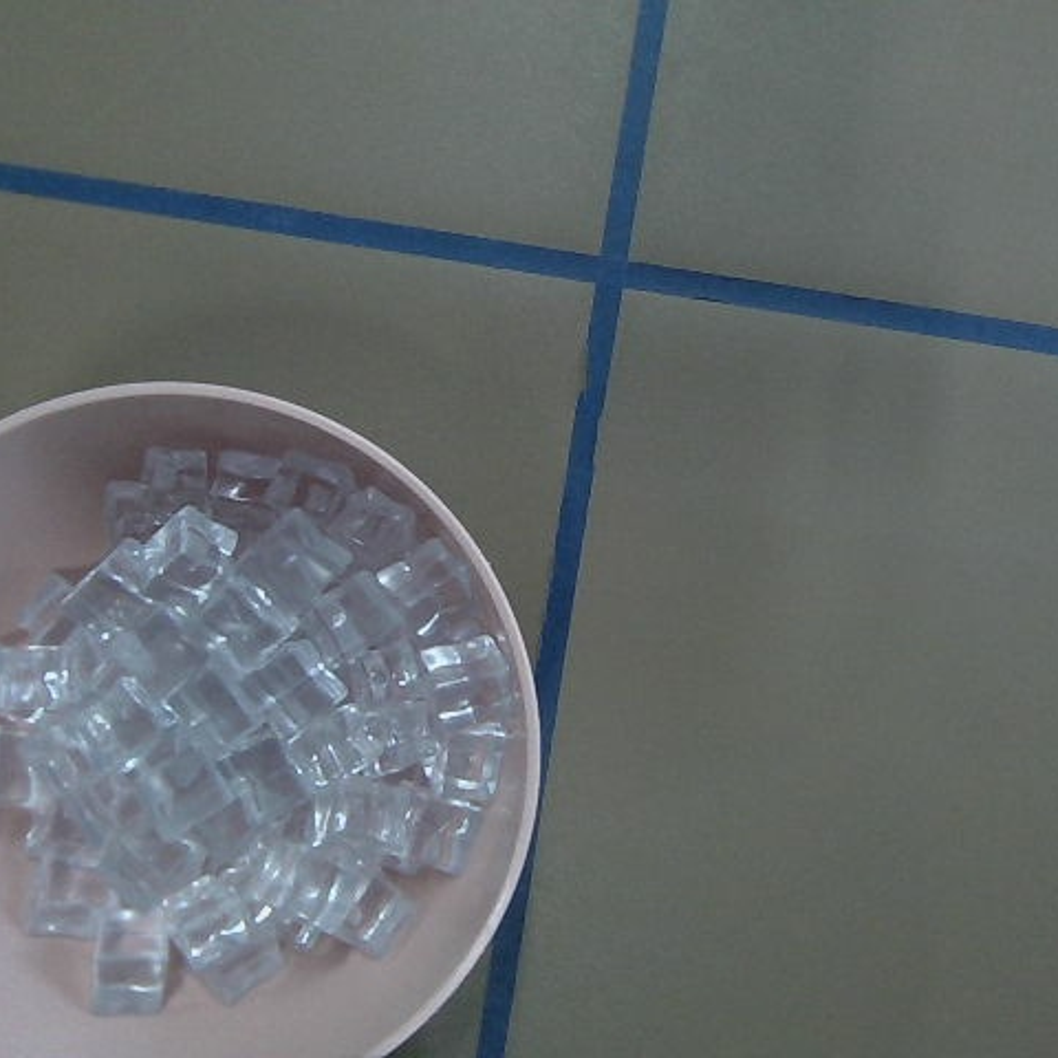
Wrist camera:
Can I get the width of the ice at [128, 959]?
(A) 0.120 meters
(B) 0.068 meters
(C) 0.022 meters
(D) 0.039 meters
(C) 0.022 meters
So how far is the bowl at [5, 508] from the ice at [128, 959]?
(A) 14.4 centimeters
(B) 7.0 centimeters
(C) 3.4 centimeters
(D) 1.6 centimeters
(A) 14.4 centimeters
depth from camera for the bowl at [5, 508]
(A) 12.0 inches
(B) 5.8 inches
(A) 12.0 inches
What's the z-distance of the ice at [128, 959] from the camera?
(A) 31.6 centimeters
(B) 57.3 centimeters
(A) 31.6 centimeters
